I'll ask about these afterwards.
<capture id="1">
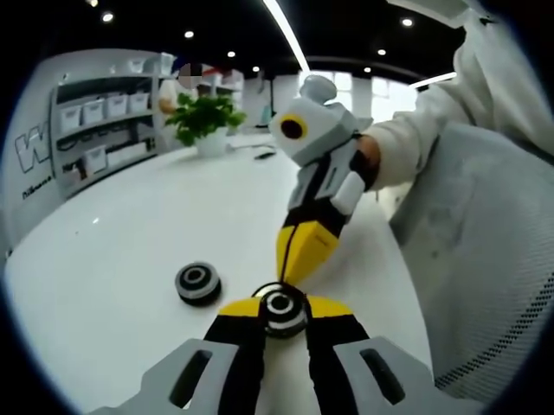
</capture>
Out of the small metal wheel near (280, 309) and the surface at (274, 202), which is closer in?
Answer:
The small metal wheel near (280, 309)
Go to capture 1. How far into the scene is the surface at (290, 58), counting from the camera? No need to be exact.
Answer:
Approximately 3.62m
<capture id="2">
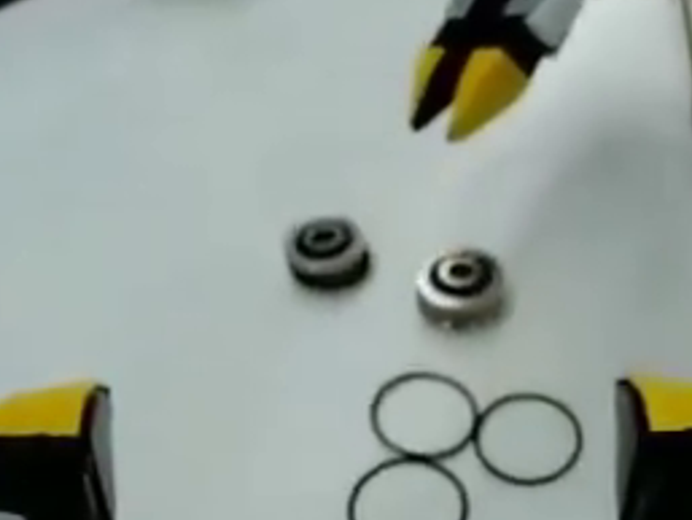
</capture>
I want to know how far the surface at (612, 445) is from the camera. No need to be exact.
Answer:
Approximately 0.21m
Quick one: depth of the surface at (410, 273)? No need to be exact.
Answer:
Approximately 0.30m
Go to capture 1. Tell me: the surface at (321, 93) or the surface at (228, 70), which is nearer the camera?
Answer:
The surface at (321, 93)
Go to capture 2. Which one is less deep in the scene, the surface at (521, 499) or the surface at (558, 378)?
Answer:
The surface at (521, 499)
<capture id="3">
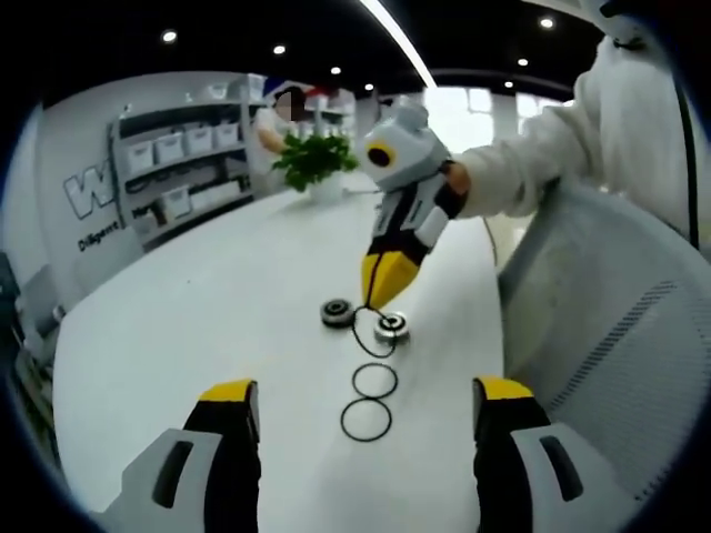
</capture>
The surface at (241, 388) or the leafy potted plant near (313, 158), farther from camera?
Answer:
The leafy potted plant near (313, 158)
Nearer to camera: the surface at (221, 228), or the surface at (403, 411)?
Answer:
The surface at (403, 411)
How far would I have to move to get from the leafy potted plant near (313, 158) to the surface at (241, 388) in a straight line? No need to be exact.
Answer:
Approximately 0.85m
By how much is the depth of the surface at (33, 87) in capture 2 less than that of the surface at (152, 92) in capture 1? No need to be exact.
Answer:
0.99m
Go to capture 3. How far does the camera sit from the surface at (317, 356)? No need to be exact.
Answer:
Approximately 0.24m
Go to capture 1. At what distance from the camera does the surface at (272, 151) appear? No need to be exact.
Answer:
Approximately 0.78m
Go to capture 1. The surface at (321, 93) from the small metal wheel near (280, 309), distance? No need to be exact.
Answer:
Approximately 0.19m
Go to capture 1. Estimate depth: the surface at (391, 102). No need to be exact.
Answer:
Approximately 3.92m
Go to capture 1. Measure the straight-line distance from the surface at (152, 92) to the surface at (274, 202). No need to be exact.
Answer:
Approximately 2.56m
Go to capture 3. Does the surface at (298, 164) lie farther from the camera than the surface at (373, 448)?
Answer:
Yes
